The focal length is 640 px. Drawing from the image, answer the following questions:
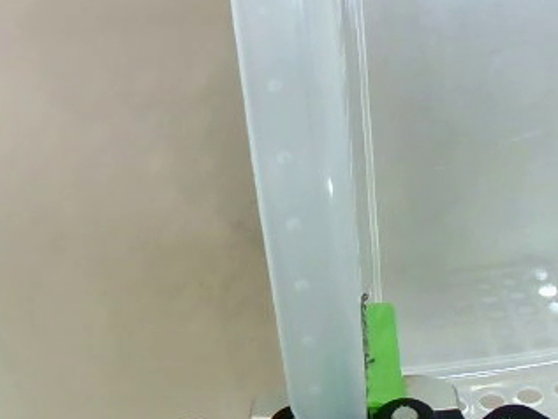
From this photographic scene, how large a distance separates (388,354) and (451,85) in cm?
7.3

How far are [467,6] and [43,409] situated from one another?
0.21 meters

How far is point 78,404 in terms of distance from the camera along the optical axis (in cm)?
22.9

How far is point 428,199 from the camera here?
0.17 metres

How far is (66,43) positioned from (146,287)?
8.1 centimetres

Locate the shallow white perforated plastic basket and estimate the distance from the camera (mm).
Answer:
(509,71), 153 mm

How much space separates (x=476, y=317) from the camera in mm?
189

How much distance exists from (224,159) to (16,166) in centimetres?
6.9

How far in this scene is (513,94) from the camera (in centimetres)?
15.5

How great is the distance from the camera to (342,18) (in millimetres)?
156

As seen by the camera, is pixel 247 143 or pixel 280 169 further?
pixel 247 143

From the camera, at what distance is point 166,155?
18.4 cm

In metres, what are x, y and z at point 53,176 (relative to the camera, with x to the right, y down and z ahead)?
(-0.071, -0.009, 0.192)

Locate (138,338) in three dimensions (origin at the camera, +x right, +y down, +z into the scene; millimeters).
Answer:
(-48, 45, 213)

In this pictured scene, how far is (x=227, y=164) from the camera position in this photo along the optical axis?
0.601 ft

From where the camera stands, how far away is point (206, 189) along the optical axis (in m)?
0.19

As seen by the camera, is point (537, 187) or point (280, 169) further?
point (537, 187)
